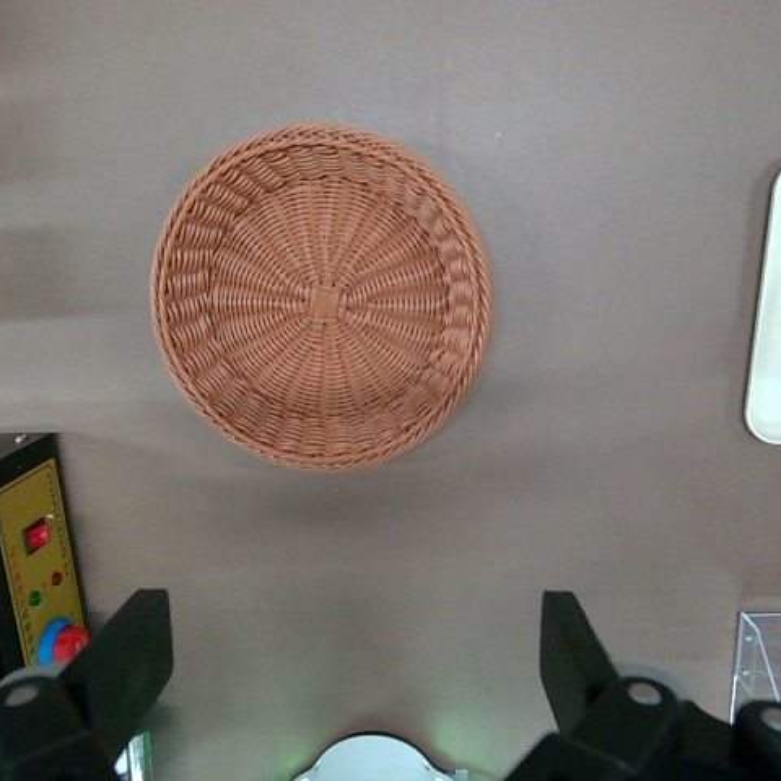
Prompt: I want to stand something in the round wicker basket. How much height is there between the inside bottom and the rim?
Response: ~0.044 metres

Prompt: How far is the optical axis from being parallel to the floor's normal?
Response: ~14 degrees

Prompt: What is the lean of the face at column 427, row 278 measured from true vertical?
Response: ~85 degrees

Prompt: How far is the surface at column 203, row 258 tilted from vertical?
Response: ~40 degrees

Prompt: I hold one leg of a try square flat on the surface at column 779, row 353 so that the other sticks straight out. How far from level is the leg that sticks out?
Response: ~90 degrees

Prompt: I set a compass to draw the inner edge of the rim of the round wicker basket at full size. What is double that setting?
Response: ~0.275 metres

